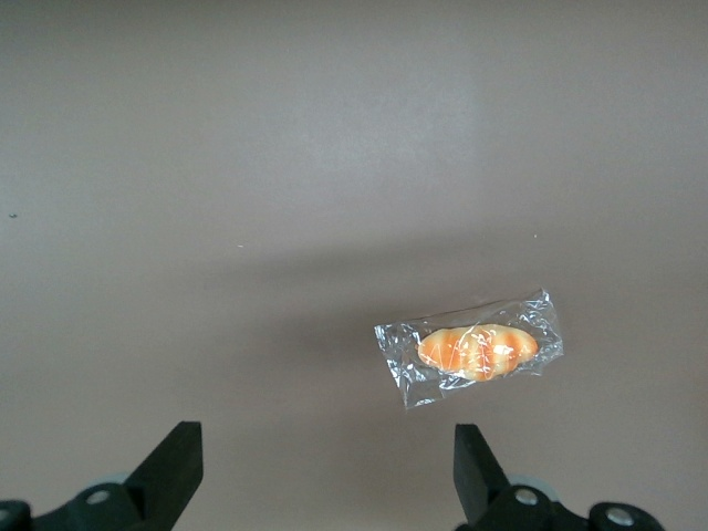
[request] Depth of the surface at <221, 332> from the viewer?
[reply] 50.1cm
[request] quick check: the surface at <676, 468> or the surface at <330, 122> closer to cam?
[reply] The surface at <330, 122>
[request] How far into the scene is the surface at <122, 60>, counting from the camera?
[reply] 44.8cm
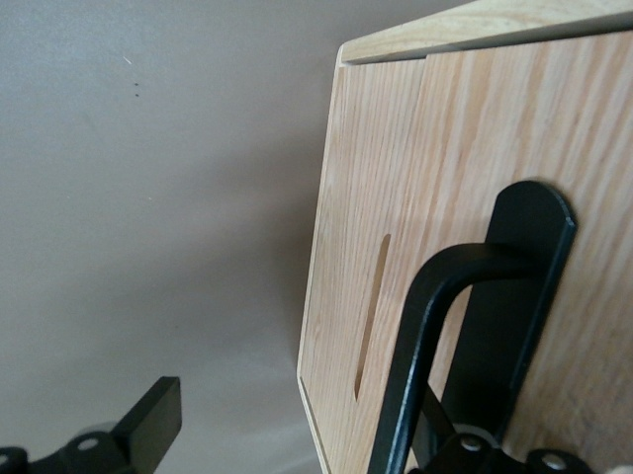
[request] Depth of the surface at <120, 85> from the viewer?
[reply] 27.9cm
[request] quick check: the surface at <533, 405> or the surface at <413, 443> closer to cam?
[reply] The surface at <533, 405>
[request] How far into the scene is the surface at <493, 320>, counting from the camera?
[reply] 12.4cm
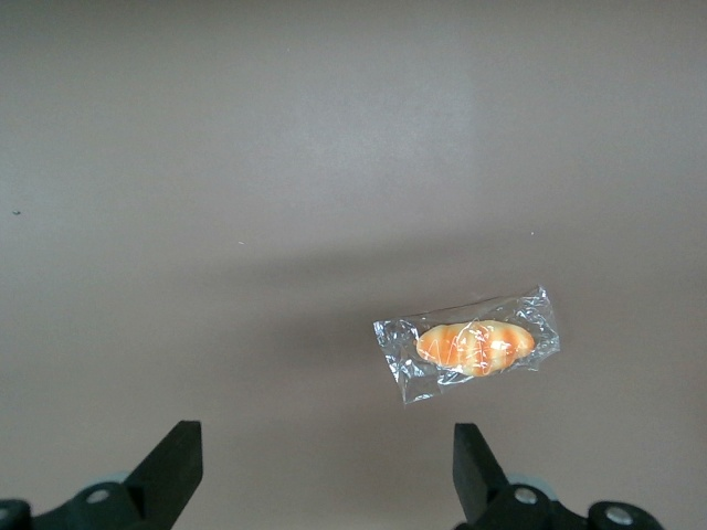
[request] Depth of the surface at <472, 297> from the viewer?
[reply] 49.7cm
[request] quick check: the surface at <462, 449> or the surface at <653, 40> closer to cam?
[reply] The surface at <462, 449>
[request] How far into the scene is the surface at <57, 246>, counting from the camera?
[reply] 49.1cm
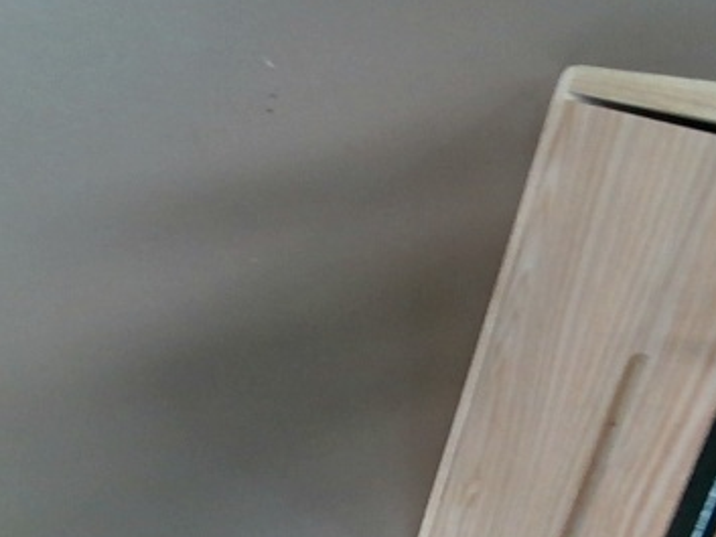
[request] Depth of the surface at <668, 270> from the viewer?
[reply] 31.7cm
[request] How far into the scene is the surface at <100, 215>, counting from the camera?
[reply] 40.7cm
